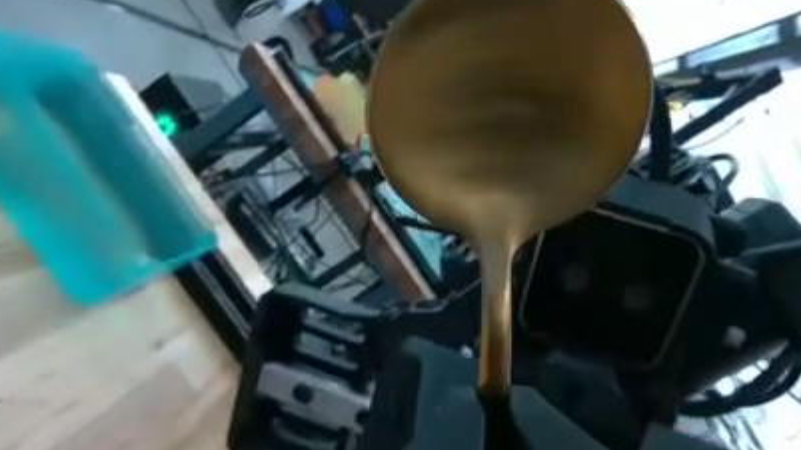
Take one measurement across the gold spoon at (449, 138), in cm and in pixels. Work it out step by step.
Real size ≈ 3.5 cm
Edge pixels: (367, 94), (582, 210)
Size in the image = √((582 − 367)² + (210 − 94)²) = 244 px
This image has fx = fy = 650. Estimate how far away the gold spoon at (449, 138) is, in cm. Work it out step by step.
Distance from the camera = focal length × real size / size in the image = 650 × 3.5 / 244 = 9.3 cm
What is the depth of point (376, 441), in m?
0.172
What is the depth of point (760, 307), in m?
0.229
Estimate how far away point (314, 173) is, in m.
1.592
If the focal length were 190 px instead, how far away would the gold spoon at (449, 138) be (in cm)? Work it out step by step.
Distance from the camera = focal length × real size / size in the image = 190 × 3.5 / 244 = 2.7 cm
